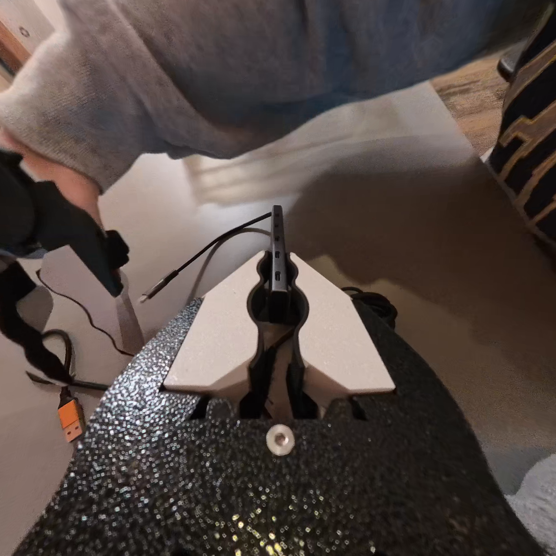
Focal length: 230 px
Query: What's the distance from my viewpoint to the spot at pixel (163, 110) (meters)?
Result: roughly 0.156 m
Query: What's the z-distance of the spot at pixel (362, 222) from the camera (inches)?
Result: roughly 9.0 in
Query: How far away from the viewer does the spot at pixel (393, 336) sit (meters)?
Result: roughly 0.079 m
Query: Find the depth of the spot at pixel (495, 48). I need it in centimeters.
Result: roughly 18.3 cm
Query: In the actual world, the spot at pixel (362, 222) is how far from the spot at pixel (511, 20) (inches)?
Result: roughly 6.5 in
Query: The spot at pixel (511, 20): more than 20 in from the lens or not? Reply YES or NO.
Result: NO
